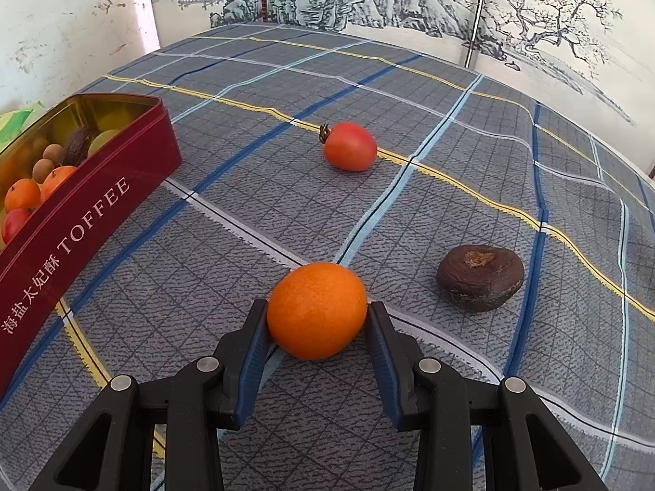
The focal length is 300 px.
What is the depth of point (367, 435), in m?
0.094
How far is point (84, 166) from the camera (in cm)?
12.2
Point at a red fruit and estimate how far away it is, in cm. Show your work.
Pixel: (349, 146)
Opposite edges: (322, 152), (376, 141)
Size in the image = √((376 − 322)² + (152 − 141)²) = 55 px
True size ≈ 3.5 cm
Distance = focal length × true size / size in the image = 300 × 3.5 / 55 = 19.1 cm
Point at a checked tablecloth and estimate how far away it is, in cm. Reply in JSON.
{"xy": [413, 74], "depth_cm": 33.2}
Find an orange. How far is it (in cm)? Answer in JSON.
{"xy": [317, 310], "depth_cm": 9.7}
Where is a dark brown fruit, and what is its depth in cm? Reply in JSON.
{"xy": [480, 276], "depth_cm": 11.2}
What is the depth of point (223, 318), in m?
0.126
